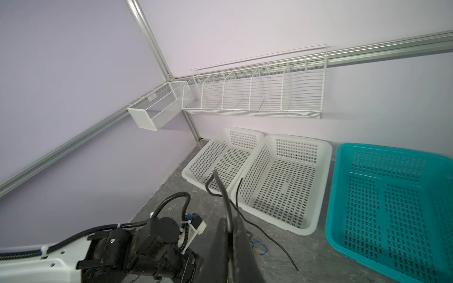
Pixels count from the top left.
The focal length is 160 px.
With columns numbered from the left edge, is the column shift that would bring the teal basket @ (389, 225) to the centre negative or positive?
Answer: Negative
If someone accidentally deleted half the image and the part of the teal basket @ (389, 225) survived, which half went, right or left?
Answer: Left
